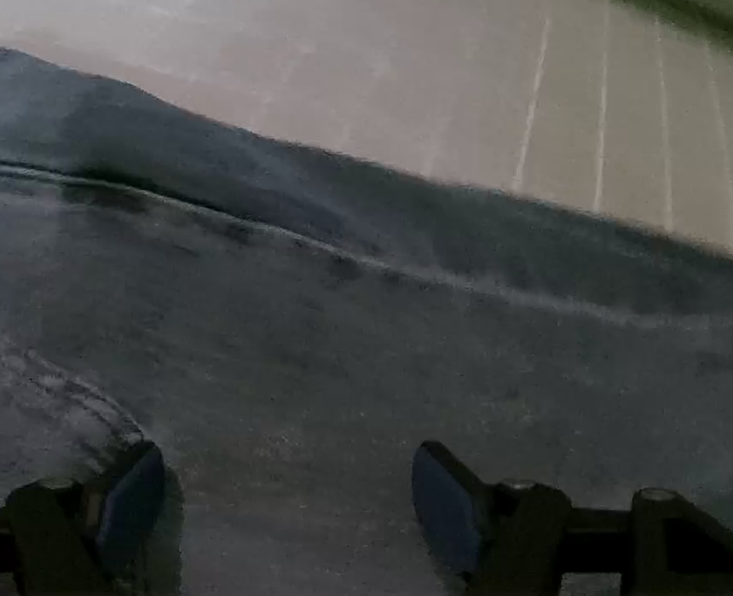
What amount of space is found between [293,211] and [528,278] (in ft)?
0.262

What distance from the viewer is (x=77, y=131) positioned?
0.177 meters

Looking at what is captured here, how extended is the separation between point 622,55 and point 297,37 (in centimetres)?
18.7

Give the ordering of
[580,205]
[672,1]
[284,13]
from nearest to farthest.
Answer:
[580,205]
[284,13]
[672,1]

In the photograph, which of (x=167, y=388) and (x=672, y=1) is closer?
(x=167, y=388)

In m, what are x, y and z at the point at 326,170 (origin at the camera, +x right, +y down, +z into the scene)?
(-0.013, -0.042, 0.207)

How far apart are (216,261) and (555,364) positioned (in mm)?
107

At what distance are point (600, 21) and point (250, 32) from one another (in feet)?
0.696

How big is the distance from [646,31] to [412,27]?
16.4 centimetres

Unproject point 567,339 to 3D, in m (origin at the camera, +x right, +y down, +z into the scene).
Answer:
(0.064, 0.013, 0.196)

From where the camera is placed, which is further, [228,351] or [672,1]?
[672,1]

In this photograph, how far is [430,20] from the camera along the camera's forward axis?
314 mm

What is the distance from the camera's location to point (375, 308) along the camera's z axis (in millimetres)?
189

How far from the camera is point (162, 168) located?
18.6 centimetres

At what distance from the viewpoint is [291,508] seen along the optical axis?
0.502ft

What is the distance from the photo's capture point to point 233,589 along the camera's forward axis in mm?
141

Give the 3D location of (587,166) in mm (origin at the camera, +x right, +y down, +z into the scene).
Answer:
(101, -58, 271)

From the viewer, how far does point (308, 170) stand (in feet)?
0.667

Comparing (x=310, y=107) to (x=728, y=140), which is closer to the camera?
(x=310, y=107)

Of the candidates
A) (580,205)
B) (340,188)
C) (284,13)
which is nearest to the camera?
(340,188)

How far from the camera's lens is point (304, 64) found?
281 mm

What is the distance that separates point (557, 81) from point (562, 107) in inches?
0.83

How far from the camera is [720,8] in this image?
0.361 meters
